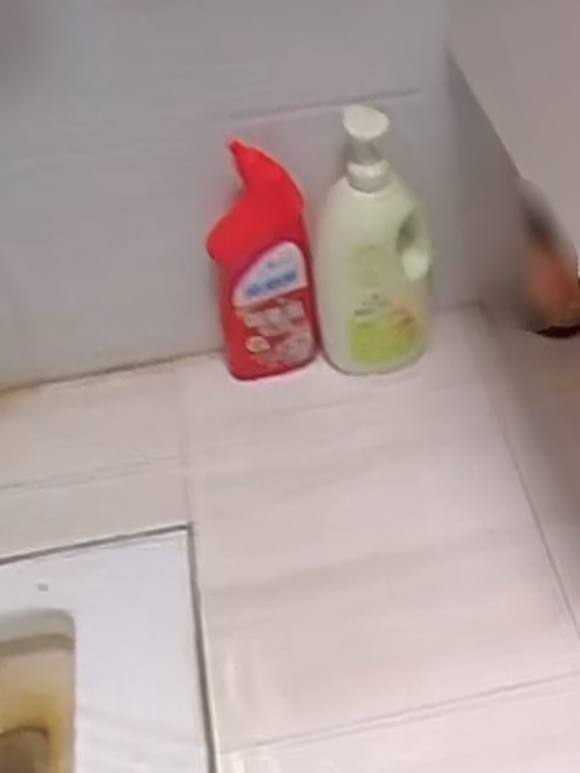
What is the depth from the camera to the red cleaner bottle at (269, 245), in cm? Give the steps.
Edges: (237, 139), (266, 377)
True size parallel to the image plane ≈ 22.2 cm
Size in pixels = sqrt((266 - 237)^2 + (377 - 139)^2) = 240 px
Focal length ≈ 1090 px
Distance from the camera = focal length * true size / size in pixels = 1090 * 22.2 / 240 = 100.8 cm
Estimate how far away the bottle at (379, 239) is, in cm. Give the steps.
Edges: (365, 104), (365, 375)
True size parallel to the image plane ≈ 24.9 cm
Size in pixels = 375 - 104 = 271 px
Distance from the camera = focal length * true size / size in pixels = 1090 * 24.9 / 271 = 100.2 cm
